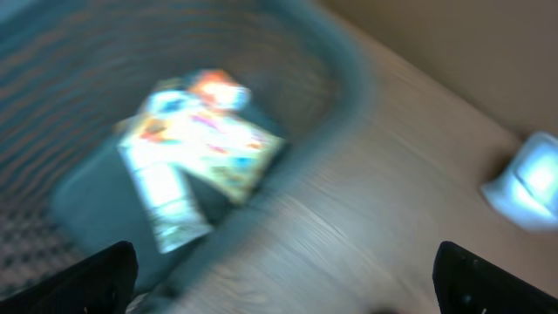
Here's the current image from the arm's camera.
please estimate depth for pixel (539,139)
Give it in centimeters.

50.2cm

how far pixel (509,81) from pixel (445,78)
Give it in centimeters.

11.0cm

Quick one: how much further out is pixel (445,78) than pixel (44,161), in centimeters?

14.9cm

